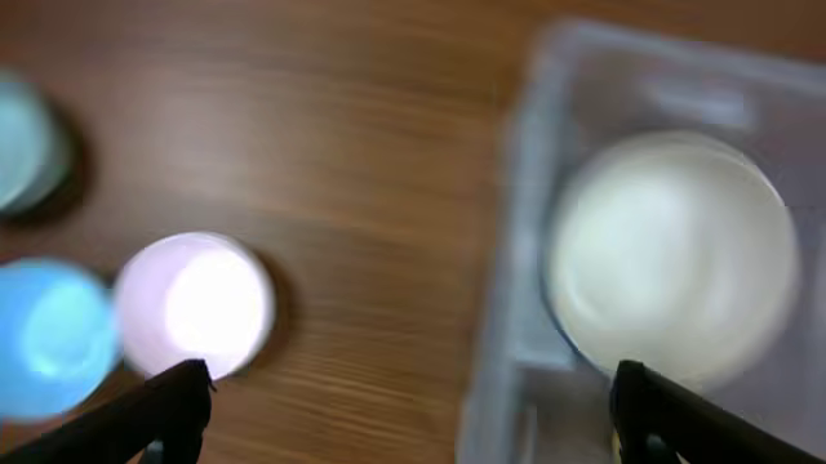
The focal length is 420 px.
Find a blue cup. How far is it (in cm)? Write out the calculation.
Pixel: (44, 337)
Edge pixels: (60, 261), (60, 413)
Size in the image = 413 − 261 = 152 px
True size ≈ 13.0 cm
Distance from the camera = focal length × true size / size in the image = 420 × 13.0 / 152 = 35.9 cm
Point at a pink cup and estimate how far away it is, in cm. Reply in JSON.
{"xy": [194, 303], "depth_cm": 37.2}
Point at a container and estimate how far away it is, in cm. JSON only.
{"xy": [516, 321], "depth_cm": 40.0}
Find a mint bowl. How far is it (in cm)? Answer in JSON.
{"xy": [26, 154], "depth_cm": 36.0}
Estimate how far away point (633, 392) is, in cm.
8.6
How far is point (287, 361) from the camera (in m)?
0.38
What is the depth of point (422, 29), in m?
0.41
